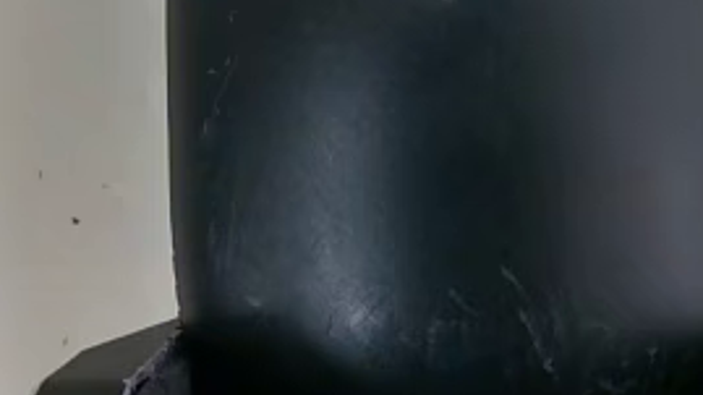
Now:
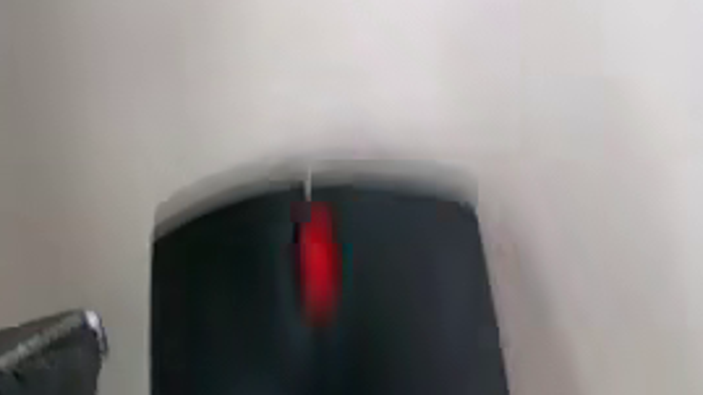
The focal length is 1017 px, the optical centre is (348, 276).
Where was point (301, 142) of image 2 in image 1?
out of view
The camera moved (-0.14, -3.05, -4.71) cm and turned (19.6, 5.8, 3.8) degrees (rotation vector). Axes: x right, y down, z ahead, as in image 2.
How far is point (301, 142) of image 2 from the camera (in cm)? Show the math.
Match in image 1: out of view, so can't triangulate
Depth by eye ≈ 19.0 cm
